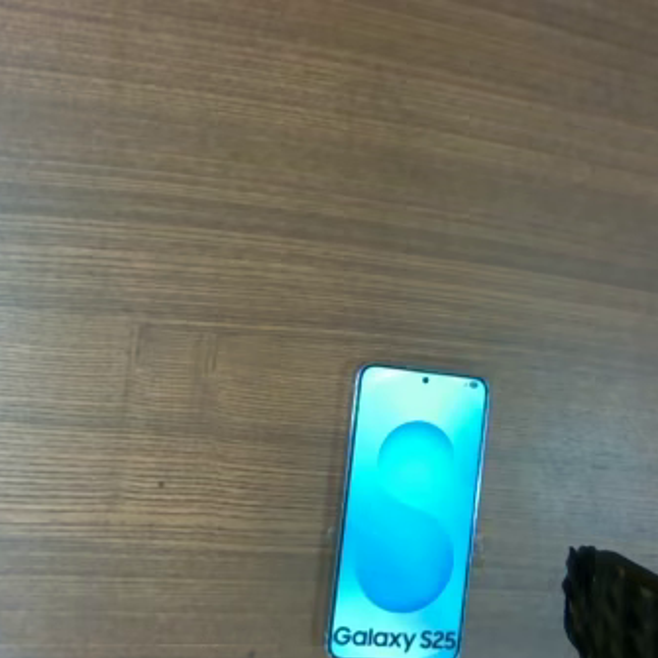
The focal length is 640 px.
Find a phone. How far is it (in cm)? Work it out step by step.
Location: (423, 409)
Edges: (344, 511), (473, 525)
Size in the image = sqrt((473 - 344)^2 + (525 - 511)^2) = 130 px
True size ≈ 6.7 cm
Distance = focal length * true size / size in the image = 640 * 6.7 / 130 = 33.0 cm
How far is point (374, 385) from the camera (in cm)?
31.4
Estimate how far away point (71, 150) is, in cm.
29.4
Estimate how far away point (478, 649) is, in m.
0.330
